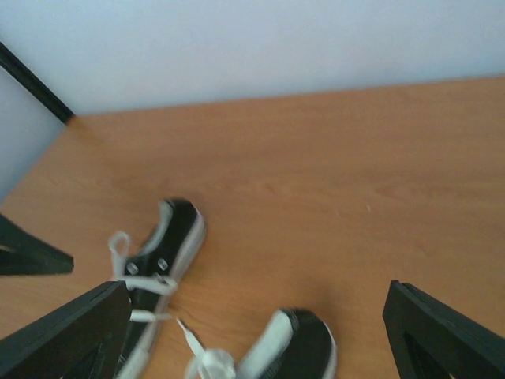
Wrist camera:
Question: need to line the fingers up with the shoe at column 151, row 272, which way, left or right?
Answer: left

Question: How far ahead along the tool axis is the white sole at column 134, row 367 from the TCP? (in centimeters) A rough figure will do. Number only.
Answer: 13

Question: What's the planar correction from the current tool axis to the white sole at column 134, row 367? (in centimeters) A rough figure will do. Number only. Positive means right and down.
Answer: [-13, 23]

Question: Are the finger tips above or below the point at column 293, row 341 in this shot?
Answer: above

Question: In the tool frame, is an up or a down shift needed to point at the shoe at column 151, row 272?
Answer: down

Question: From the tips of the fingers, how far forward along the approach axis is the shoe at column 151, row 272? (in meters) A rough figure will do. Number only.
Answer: 0.21

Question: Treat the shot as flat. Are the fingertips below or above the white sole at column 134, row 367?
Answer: above

